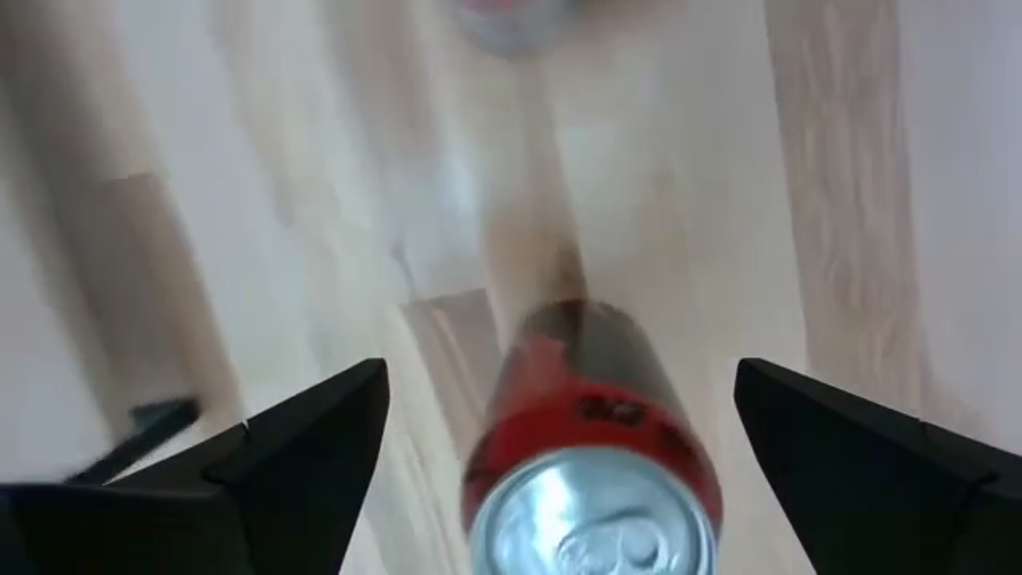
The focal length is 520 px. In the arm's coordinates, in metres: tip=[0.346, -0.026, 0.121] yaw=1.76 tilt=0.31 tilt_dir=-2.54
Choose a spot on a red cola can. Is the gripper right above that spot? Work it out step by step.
Red cola can: at (591, 487)
Where the gripper would land: (573, 326)
Error right in the image ≈ 0.006 m
Error up in the image ≈ -0.018 m
Image right, in the arm's axes = (cos(yaw), sin(yaw)) = (cos(1.76), sin(1.76)) = (-0.188, 0.982)
Image up, in the arm's axes = (-sin(yaw), cos(yaw)) = (-0.982, -0.188)
Move = error right × image right + error up × image up = 0.006 × (-0.188, 0.982) + (-0.018) × (-0.982, -0.188) = (0.017, 0.009) m
New position = tip + move = (0.346, -0.026) + (0.017, 0.009) = (0.363, -0.017) m
Distance to move = √(0.017² + 0.009²) = 0.019 m
Lined up (within 0.02 m)? 0.019 < 0.02, so yes
